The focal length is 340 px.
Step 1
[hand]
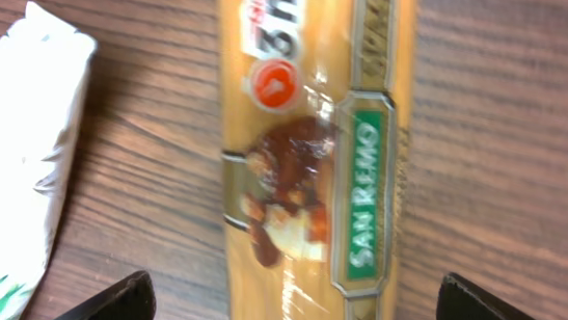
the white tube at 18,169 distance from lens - 13.5 cm.
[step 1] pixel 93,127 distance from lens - 16.8 cm.
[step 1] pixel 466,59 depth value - 15.7 cm.
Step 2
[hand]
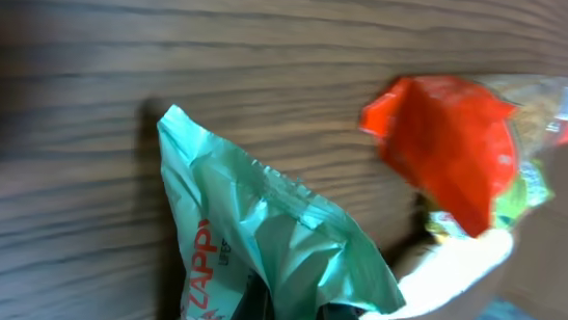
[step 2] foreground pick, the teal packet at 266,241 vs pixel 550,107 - The teal packet at 266,241.
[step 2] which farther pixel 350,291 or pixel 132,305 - Pixel 132,305.
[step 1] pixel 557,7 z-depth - 15.2 cm.
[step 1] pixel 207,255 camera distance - 17.4 cm.
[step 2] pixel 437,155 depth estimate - 16.5 cm.
